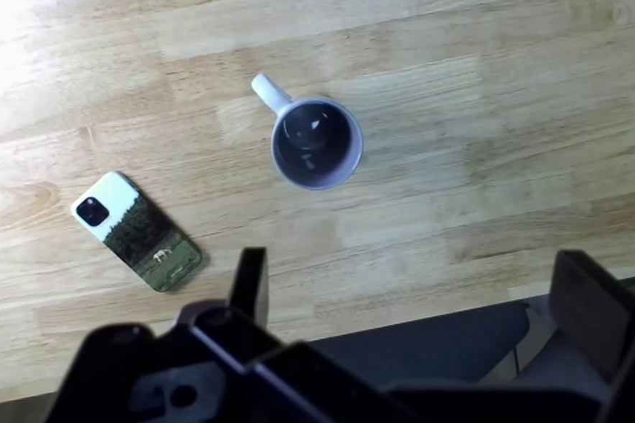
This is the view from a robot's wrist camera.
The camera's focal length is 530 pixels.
1. If this photo were rotated 90 degrees counterclockwise, would the phone be below or above the cup?
Below.
2. If the phone were nudged toward the picture's centre line, which way would it travel, right or left?
Right.
